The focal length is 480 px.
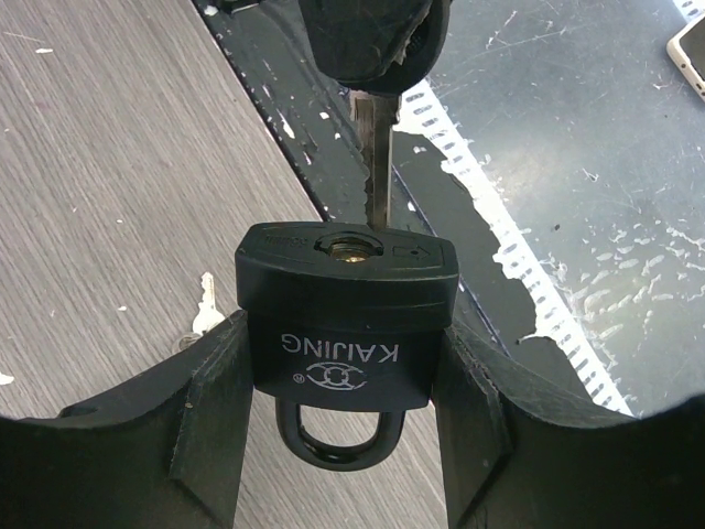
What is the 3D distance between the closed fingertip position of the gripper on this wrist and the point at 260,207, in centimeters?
16.5

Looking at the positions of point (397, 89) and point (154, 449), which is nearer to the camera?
point (154, 449)

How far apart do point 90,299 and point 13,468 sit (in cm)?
23.3

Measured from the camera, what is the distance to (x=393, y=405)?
0.13 m

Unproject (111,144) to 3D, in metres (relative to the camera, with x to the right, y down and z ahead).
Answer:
(-0.140, -0.070, 0.275)

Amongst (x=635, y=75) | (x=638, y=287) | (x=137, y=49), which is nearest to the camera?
(x=137, y=49)

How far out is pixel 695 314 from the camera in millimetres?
396

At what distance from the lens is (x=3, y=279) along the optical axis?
0.24 metres

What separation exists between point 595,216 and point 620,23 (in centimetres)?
21.5

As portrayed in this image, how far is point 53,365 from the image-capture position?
0.785 feet

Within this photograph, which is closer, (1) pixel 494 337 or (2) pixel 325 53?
(2) pixel 325 53

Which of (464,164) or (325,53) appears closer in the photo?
(325,53)

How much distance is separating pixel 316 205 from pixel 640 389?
0.916 feet

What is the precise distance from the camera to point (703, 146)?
454 millimetres

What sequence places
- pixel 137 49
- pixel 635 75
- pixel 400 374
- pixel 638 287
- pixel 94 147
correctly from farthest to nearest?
pixel 635 75
pixel 638 287
pixel 137 49
pixel 94 147
pixel 400 374

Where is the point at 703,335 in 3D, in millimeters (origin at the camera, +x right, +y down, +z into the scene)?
(292, 59, 394)

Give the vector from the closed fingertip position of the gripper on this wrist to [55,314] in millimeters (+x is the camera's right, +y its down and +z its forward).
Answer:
(-150, 7, 96)

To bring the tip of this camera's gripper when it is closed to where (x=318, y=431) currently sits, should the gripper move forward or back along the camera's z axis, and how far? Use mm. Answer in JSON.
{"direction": "forward", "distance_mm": 126}

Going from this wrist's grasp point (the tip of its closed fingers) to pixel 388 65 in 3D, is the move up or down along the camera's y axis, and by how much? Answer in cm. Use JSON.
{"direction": "up", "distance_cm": 5.5}

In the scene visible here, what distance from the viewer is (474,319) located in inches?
12.92

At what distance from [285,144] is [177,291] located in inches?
4.61

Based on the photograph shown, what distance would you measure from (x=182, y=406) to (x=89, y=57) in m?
0.28

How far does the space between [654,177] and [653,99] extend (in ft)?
0.27

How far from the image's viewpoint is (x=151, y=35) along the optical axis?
29.8 cm

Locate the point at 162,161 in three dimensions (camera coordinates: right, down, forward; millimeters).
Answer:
(-113, -61, 282)

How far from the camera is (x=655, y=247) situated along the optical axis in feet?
1.31

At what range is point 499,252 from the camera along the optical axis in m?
0.34
